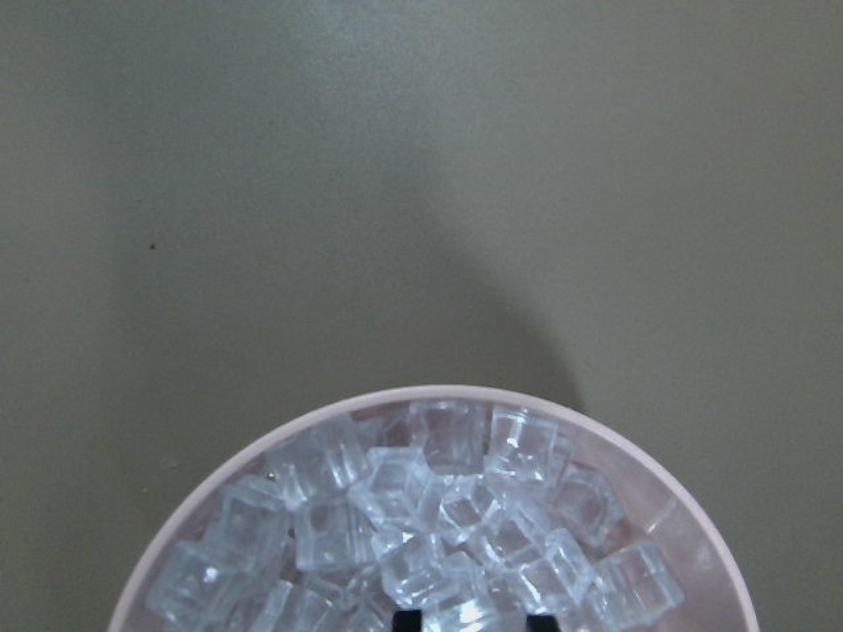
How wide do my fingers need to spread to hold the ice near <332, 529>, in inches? roughly 1.0 in
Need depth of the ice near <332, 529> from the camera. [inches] roughly 8.1 in
